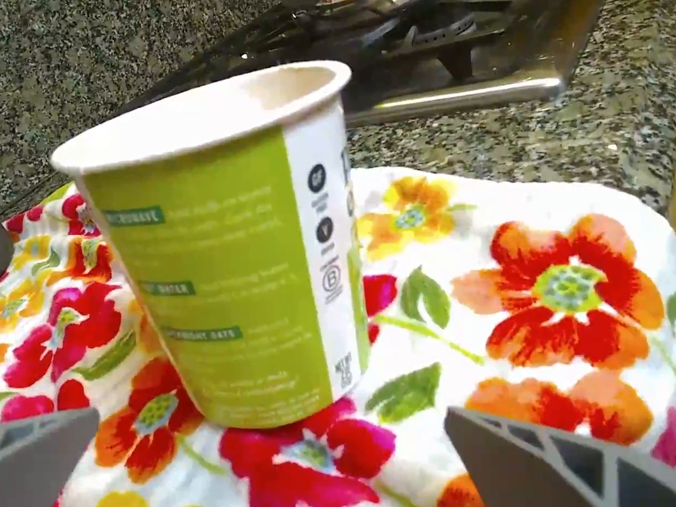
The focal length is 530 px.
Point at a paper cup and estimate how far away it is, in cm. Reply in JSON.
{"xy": [214, 188], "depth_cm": 12.0}
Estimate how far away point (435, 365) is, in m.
0.166
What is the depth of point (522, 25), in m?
0.334
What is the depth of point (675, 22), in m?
0.309
